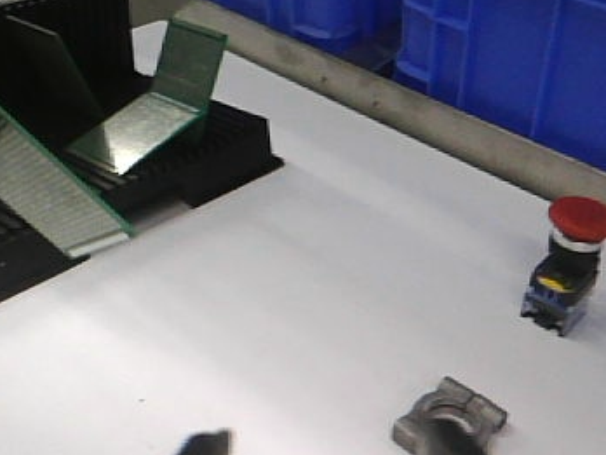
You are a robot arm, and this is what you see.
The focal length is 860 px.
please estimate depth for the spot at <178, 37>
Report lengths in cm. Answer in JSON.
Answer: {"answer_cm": 60.7}
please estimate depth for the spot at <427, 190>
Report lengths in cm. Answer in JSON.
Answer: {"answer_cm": 63.0}
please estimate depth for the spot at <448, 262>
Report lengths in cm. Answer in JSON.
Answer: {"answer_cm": 56.1}
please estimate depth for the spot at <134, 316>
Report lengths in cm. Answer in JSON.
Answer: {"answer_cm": 49.5}
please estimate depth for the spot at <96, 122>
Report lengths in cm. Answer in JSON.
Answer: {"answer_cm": 61.5}
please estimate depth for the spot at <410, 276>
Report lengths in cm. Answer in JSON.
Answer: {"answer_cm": 54.6}
